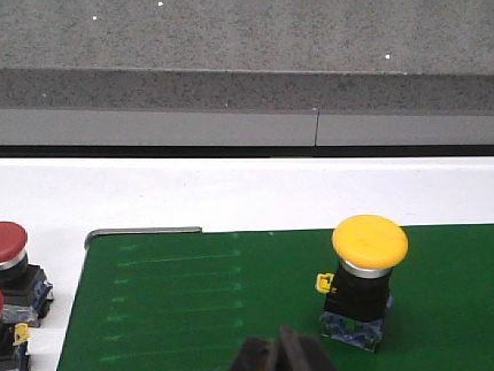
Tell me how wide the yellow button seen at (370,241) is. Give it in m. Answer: 0.039 m
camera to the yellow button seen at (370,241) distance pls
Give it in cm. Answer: 29.1 cm
